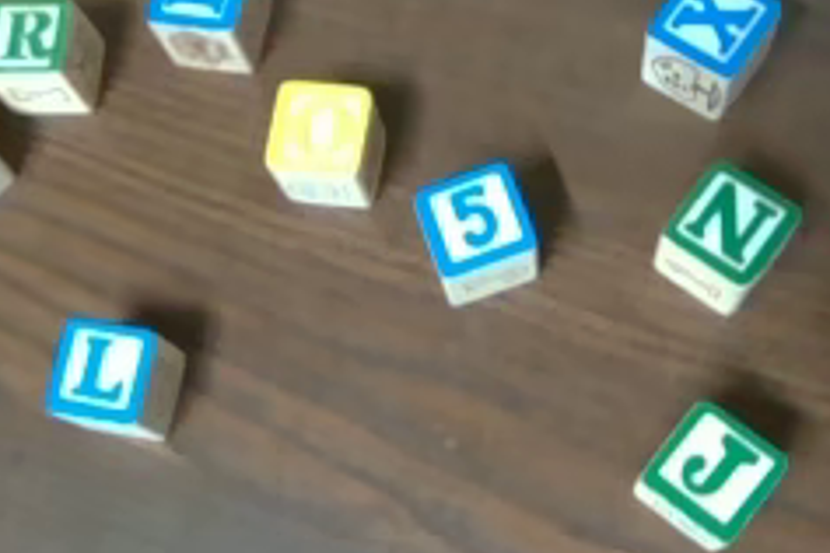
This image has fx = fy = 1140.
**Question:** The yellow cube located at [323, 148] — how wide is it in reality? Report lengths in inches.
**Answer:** Something like 1.4 in.

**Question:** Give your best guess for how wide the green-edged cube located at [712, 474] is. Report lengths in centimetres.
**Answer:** The green-edged cube located at [712, 474]: about 3.0 cm.

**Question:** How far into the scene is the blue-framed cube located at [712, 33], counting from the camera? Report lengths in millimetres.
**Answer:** It's about 341 mm away.

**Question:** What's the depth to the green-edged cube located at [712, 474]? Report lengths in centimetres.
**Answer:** 31.4 cm or so.

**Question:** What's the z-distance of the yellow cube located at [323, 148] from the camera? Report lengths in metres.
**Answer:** Estimated at 0.354 m.

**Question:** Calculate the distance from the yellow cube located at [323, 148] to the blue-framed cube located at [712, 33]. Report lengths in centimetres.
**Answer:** roughly 12.3 cm

